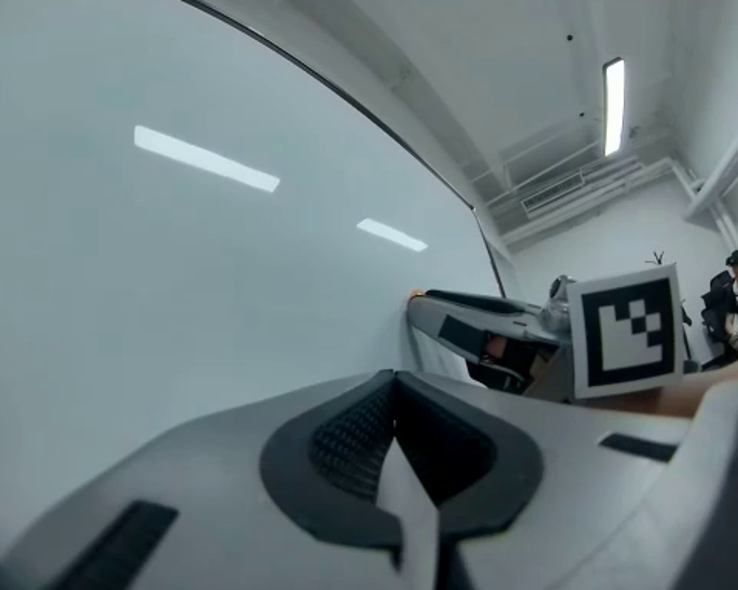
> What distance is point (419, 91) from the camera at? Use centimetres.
About 164.2 cm
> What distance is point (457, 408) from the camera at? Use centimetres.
About 7.5 cm
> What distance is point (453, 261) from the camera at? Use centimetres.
About 34.2 cm
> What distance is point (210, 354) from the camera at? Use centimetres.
About 10.3 cm
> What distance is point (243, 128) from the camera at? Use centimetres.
About 14.2 cm
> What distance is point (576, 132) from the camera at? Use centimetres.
About 180.6 cm
